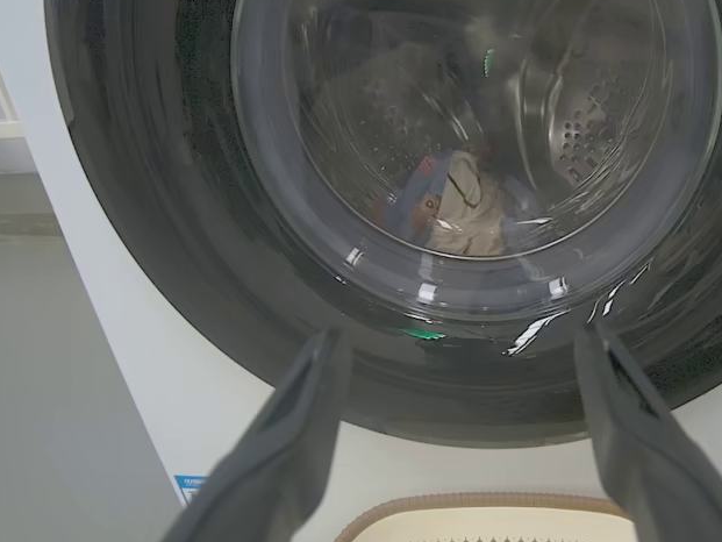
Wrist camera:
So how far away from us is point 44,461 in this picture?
That's 81.9 cm.
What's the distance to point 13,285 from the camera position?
Roughly 124.4 cm from the viewpoint.
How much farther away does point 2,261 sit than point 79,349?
Roughly 32.5 cm.
